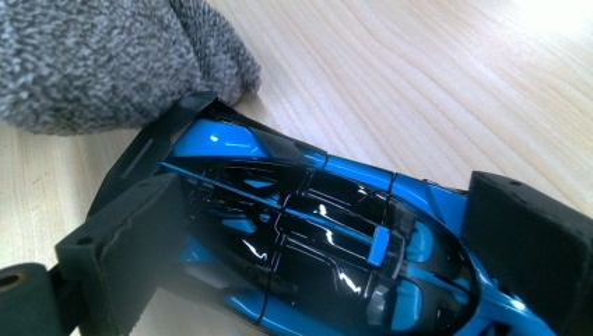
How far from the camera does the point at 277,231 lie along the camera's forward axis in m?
0.089

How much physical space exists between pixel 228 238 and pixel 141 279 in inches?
1.18

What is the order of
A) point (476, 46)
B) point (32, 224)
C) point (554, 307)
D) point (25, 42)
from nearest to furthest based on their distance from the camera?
point (554, 307) < point (25, 42) < point (32, 224) < point (476, 46)

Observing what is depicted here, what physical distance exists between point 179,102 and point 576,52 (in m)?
0.204

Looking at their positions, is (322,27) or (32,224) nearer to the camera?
(32,224)

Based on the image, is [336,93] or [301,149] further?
[336,93]

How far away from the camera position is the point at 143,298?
0.067 meters

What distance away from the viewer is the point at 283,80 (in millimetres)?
164

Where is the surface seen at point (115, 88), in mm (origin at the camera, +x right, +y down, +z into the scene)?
(-58, -25, 98)

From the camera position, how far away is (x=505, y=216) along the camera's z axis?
72 millimetres

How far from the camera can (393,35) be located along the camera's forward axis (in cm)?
17.7

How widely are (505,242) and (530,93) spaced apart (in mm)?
118

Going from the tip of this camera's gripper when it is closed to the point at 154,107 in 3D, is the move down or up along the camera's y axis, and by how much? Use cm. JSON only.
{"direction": "up", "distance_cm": 2.8}

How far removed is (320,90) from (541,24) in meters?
0.137

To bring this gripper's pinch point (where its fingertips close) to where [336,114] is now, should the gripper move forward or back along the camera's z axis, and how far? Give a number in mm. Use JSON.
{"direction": "forward", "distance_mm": 39}

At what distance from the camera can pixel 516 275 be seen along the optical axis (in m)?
0.069

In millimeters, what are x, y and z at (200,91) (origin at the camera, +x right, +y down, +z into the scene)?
(-38, -30, 120)

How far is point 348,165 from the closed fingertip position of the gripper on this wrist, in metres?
0.013

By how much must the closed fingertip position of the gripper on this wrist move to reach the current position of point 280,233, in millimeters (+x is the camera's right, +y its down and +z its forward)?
(-13, 13, -24)

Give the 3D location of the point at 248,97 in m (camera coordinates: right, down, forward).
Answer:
(-0.025, -0.037, 0.159)

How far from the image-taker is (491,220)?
76mm

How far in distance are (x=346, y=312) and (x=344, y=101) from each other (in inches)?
4.07

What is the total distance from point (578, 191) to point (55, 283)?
176 mm

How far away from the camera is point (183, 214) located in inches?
3.63

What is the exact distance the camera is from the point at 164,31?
0.358 ft

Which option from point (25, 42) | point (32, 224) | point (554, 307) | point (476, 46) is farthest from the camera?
point (476, 46)

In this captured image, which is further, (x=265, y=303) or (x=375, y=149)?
(x=375, y=149)
